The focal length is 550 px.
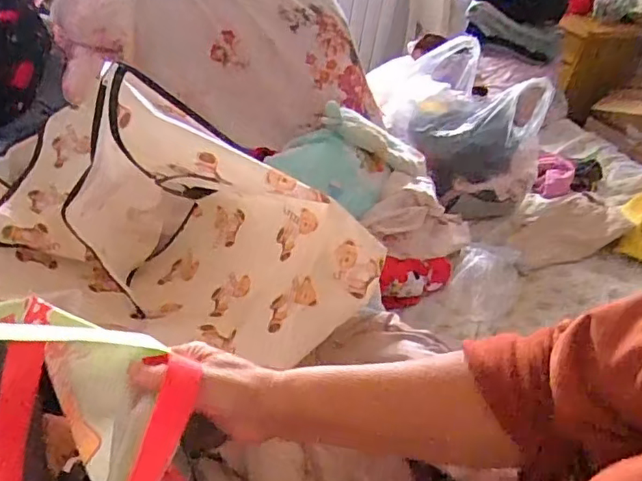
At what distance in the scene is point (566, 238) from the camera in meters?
1.381

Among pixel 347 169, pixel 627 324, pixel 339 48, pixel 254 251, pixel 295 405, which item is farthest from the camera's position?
pixel 339 48

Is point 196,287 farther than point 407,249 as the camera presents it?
No

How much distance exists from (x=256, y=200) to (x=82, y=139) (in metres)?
0.392

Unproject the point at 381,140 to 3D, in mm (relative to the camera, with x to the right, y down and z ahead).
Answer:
(124, -209, 1189)

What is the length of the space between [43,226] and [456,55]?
3.638 ft

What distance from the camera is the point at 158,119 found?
0.642 meters

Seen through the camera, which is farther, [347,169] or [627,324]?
[347,169]

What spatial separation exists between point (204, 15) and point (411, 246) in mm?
662

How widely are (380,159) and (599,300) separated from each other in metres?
0.631

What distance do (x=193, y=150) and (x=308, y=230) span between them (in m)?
0.207

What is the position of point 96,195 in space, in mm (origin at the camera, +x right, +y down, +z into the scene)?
(-361, -72, 864)

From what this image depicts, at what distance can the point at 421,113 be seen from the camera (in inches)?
57.19

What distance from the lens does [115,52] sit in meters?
1.138

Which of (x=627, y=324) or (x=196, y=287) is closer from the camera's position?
(x=627, y=324)

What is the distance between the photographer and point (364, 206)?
1.140 meters

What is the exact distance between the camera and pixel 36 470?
1.299ft

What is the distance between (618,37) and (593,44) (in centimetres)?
15.3

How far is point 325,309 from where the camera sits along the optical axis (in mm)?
690

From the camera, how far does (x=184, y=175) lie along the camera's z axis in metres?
0.715

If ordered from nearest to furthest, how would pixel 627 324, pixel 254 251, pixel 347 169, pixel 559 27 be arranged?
pixel 627 324
pixel 254 251
pixel 347 169
pixel 559 27

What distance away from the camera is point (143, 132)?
66.2cm

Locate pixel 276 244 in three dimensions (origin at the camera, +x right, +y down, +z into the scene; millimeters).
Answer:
(-68, 7, 819)
